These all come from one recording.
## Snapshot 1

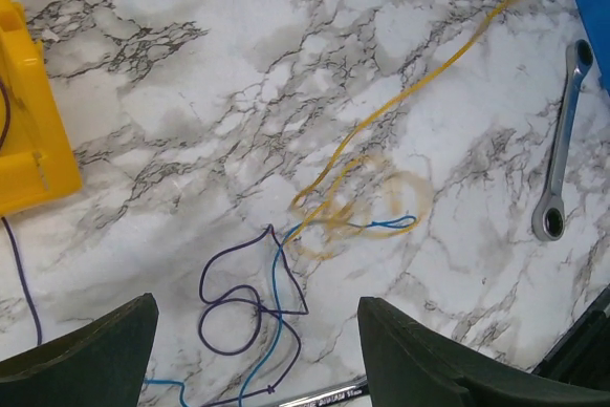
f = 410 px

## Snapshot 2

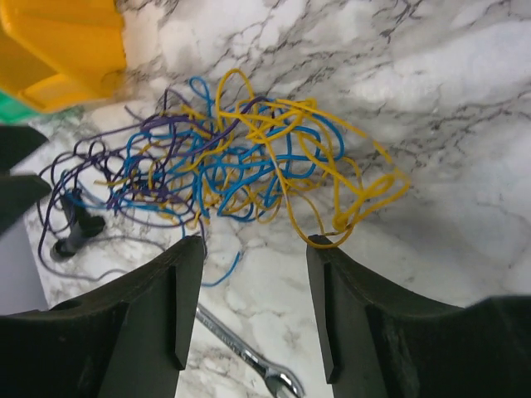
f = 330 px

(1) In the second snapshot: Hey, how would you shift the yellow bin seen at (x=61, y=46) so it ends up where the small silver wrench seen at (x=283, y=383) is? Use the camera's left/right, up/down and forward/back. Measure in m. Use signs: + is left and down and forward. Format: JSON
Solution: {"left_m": -0.148, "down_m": 0.231, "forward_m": 0.012}
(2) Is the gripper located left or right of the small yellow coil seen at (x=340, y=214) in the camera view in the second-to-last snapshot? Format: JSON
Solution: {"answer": "left"}
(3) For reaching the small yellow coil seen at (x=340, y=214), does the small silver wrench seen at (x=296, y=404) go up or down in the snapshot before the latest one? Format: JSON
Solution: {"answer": "up"}
